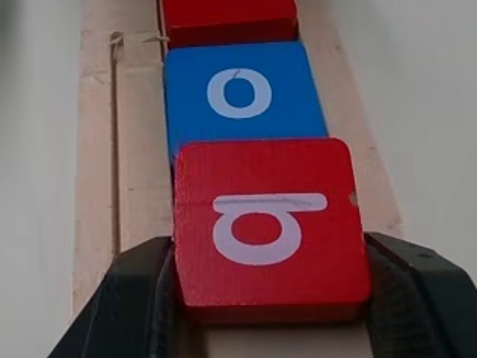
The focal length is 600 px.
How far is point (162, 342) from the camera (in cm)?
7.4
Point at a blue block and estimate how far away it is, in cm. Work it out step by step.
Location: (234, 92)
Opposite edges: (167, 105), (313, 83)
Span in the image = sqrt((313 - 167)^2 + (105 - 83)^2) = 148 px
Physical span ≈ 3.2 cm
Distance = focal length * physical span / span in the image = 600 * 3.2 / 148 = 13.0 cm
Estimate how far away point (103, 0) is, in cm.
15.5
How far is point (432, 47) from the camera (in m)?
0.151
